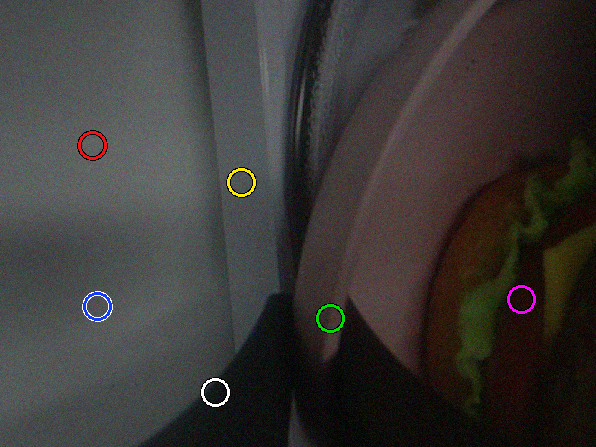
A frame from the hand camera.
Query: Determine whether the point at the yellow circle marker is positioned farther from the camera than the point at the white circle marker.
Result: yes
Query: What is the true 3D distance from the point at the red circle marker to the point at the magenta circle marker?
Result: 5.0 inches
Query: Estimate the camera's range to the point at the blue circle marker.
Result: 5.6 inches
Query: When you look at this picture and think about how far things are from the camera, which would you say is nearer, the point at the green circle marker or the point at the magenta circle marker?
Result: the point at the green circle marker
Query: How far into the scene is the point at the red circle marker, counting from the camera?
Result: 5.5 inches
